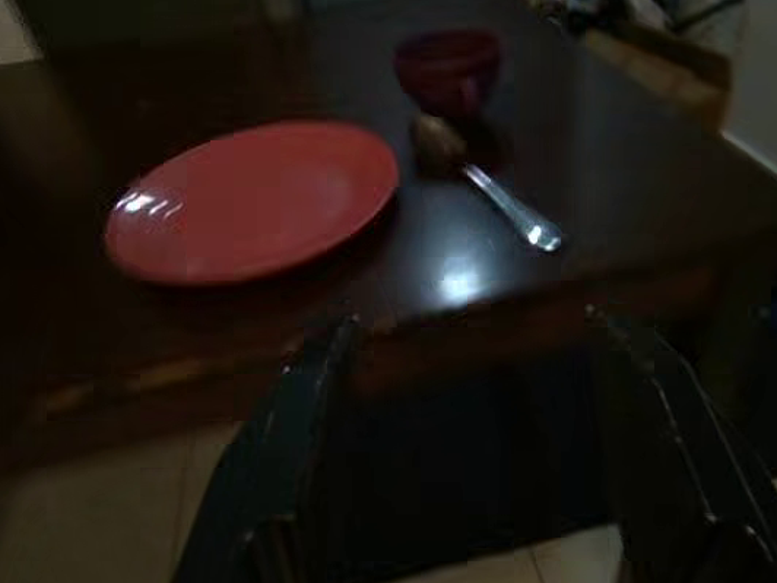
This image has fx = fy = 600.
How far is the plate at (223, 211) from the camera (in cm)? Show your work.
Physical size ≈ 21.0 cm
Endpoints: (105, 245), (396, 162)
Size in the image = √((396 - 105)² + (245 - 162)²) = 303 px
Distance from the camera = focal length · physical size / size in the image = 600 · 21.0 / 303 = 41.6 cm
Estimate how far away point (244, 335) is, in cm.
33.7
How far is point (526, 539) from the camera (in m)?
0.87
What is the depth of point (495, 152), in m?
0.48
